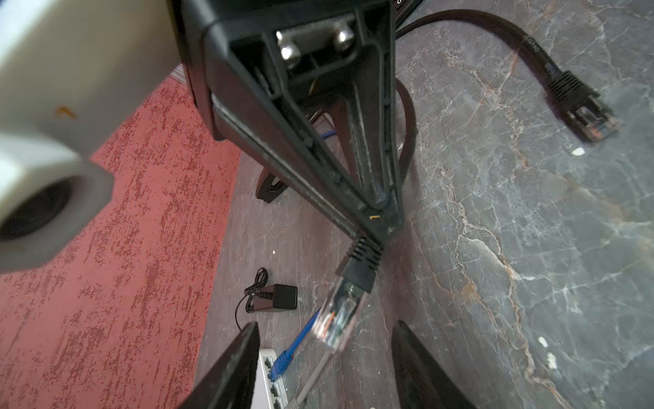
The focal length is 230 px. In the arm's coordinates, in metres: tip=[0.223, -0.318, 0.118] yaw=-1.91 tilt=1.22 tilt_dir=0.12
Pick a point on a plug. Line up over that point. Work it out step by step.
Plug: pixel (577, 101)
Where the gripper would land: (446, 339)
Offset right in the image ≈ 0.111 m
Offset up in the image ≈ 0.107 m
Image right, in the arm's axes = (cos(yaw), sin(yaw)) = (cos(-1.91), sin(-1.91)) = (-0.333, -0.943)
Image up, in the arm's axes = (-sin(yaw), cos(yaw)) = (0.943, -0.333)
Move = offset right * image right + offset up * image up = 0.111 * (-0.333, -0.943) + 0.107 * (0.943, -0.333) = (0.064, -0.140) m
Goal = tip + move = (0.223, -0.318) + (0.064, -0.140) = (0.287, -0.458) m
Length of the move = sqrt(0.064^2 + (-0.140)^2) = 0.154 m
Already lined up (within 0.02 m)? 0.154 >= 0.02, so no
